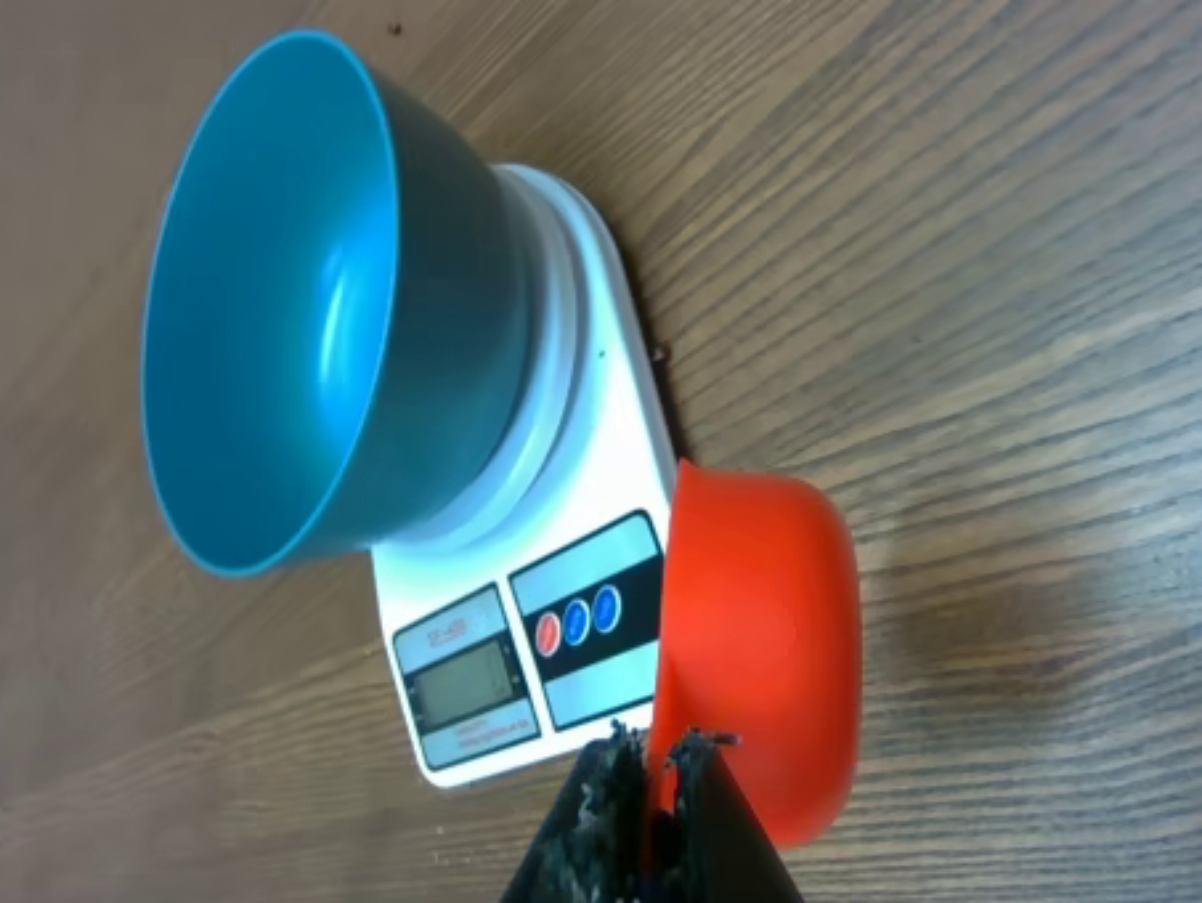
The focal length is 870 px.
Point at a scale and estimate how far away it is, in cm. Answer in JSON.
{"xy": [518, 582], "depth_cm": 29.6}
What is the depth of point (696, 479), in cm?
14.2
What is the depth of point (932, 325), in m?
0.234
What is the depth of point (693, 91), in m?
0.295
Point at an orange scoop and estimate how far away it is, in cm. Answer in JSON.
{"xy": [762, 572], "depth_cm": 12.7}
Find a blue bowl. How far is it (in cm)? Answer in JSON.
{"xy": [338, 309], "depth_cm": 34.0}
